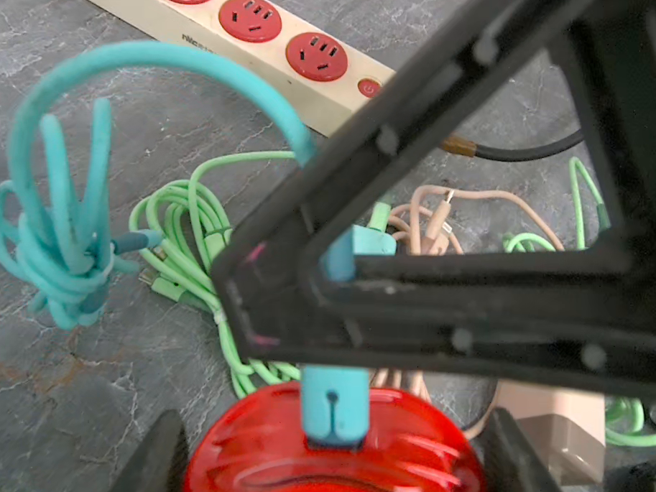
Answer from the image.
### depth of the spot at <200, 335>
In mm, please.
Roughly 214 mm.

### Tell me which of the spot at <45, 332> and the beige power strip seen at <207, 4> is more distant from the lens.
The beige power strip seen at <207, 4>.

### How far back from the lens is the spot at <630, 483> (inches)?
Roughly 8.8 in.

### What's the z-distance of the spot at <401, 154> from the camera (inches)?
Roughly 2.0 in.

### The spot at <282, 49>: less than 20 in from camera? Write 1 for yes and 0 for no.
1

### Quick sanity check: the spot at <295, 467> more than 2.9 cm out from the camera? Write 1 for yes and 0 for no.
1

